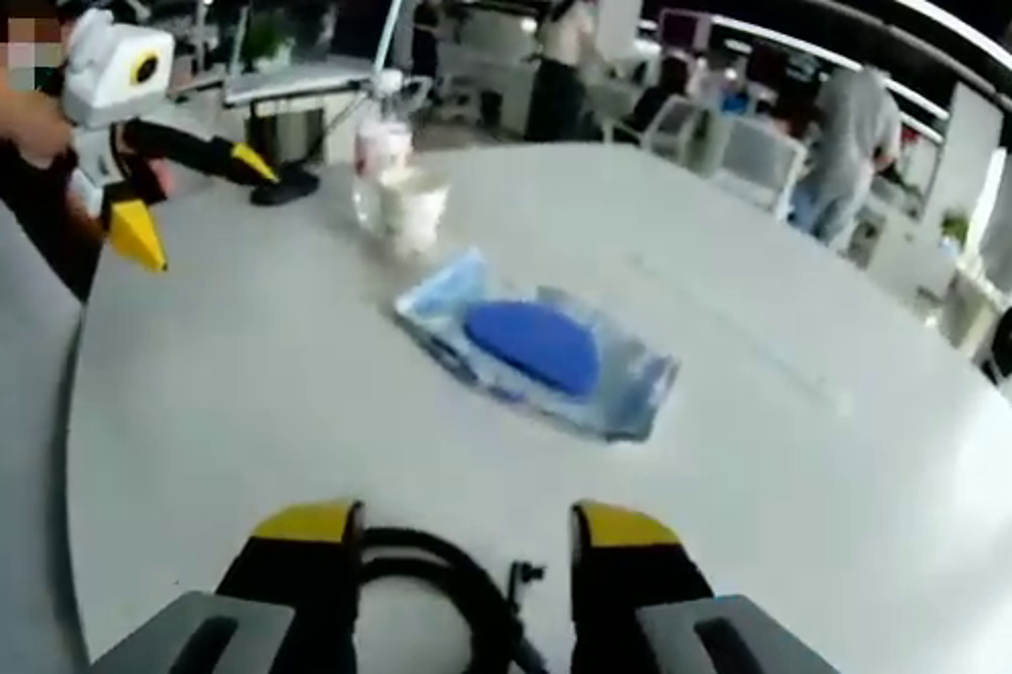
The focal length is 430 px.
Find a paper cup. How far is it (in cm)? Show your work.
Position in the image: (419, 201)
Opposite edges: (381, 210), (444, 210)
Size in pixels = 444 - 381 = 63 px
Actual size ~ 5.7 cm
Distance from the camera = focal length * actual size / size in pixels = 430 * 5.7 / 63 = 38.9 cm
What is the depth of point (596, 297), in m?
0.403
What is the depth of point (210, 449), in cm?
22.5
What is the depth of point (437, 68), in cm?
427.2
